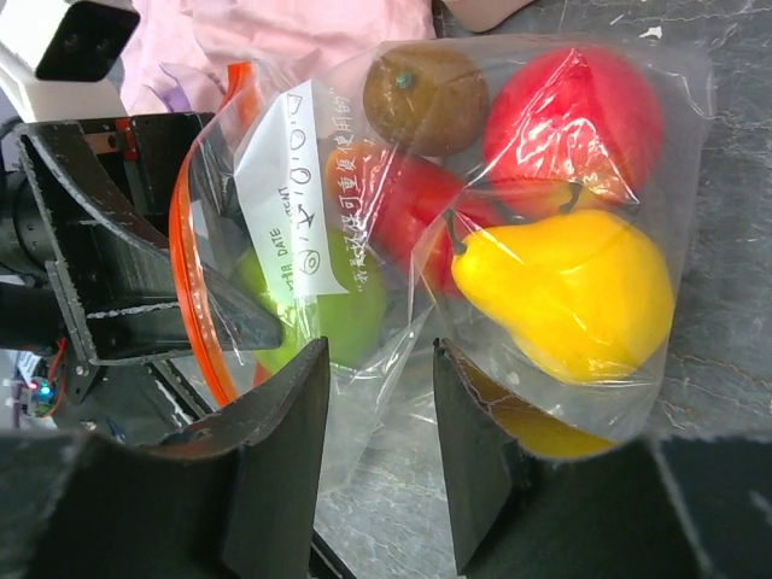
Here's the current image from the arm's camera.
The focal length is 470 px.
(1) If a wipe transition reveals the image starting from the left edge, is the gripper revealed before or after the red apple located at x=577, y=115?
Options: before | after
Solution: before
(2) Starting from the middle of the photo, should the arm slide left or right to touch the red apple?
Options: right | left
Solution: right
